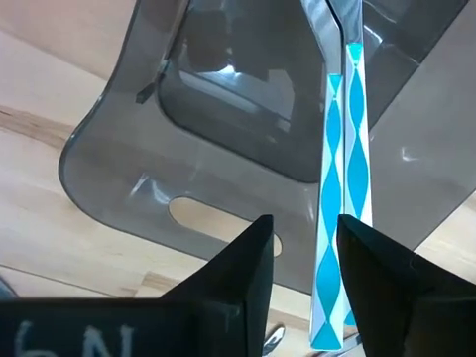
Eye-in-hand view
Q1. Seen from my wrist camera, is the striped handle near x=326, y=316 above or below my line, and how far in centimetres? Positive means up.
A1. -4.7

Q2. How far do the fingertips need to slide left or right to match up with the striped handle near x=326, y=316 in centimetres? Positive means right.
A2. 0.9

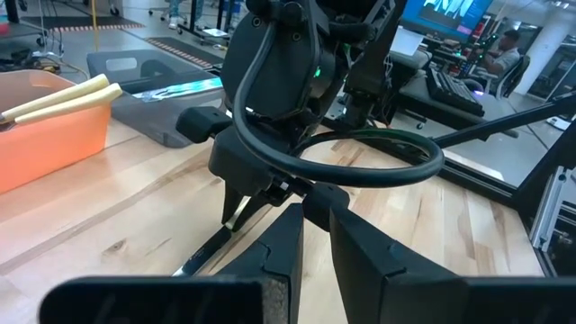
Q3. Seen from my wrist camera, is the handle near x=99, y=98 above or below my line, and how far in centimetres? Use signs: + is up.
A3. 1.2

Q4. How far do the fingertips need to slide left or right to match up with the handle near x=99, y=98 in centimetres? Count right as positive.
A4. -23.7

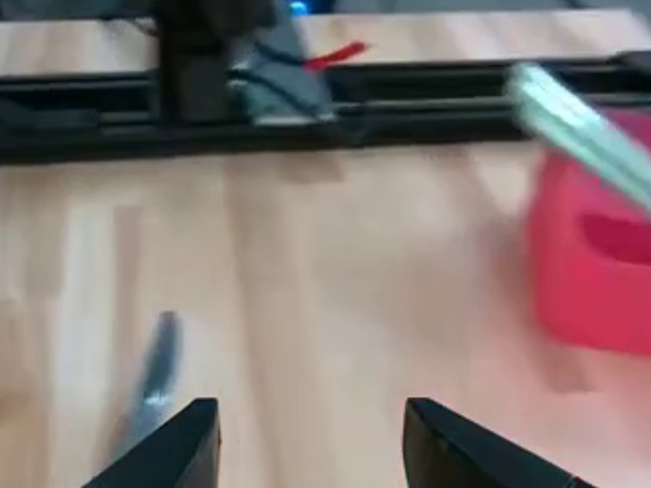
Q5. How far do the fingertips need to slide left or right to match up with the silver blade near x=154, y=394 in centimetres? Positive means right.
A5. -6.2

